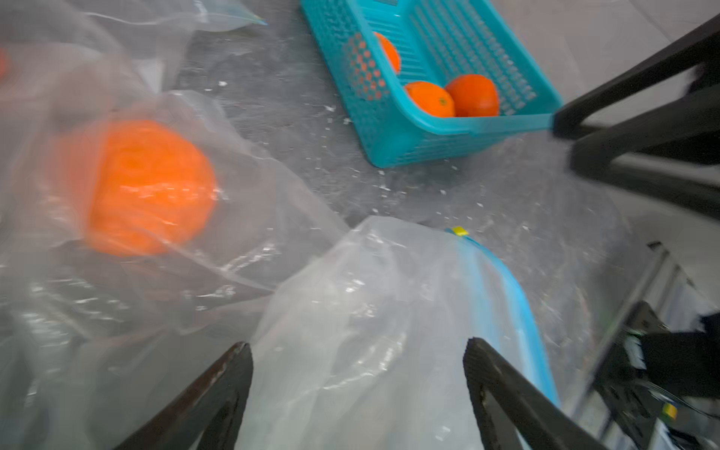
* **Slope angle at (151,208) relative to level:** 57 degrees
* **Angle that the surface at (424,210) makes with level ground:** 0 degrees
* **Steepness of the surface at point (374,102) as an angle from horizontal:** 80 degrees
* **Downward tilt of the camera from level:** 57 degrees
